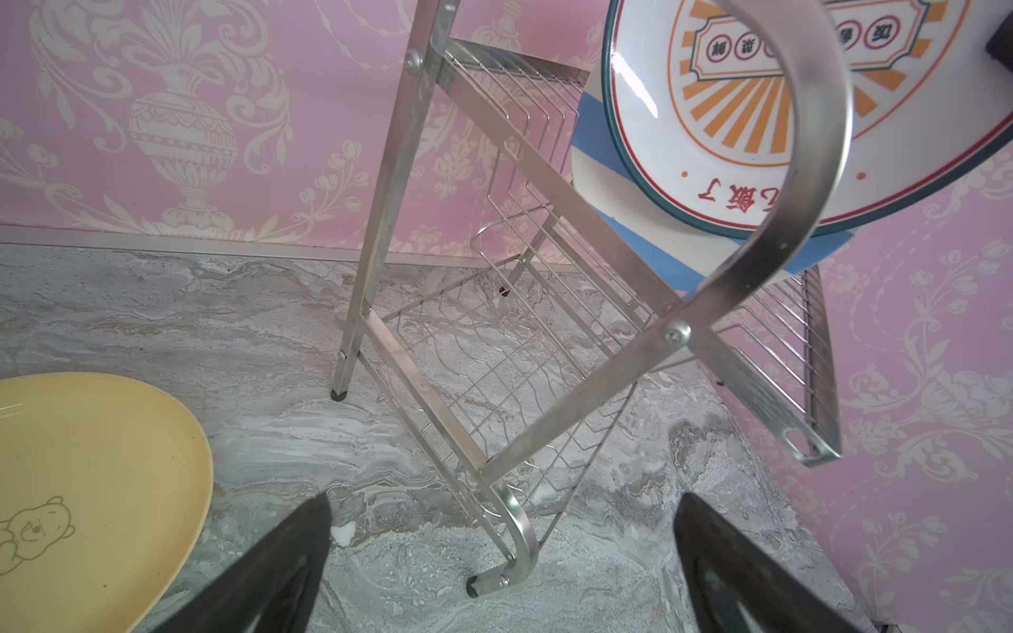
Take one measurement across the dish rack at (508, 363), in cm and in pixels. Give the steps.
Real span ~ 30.8 cm
Edge pixels: (354, 286), (828, 340)
Span in the image = sqrt((828 - 354)**2 + (340 - 286)**2) = 477 px
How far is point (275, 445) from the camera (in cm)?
33.6
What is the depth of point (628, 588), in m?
0.412
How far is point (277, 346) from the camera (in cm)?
38.9
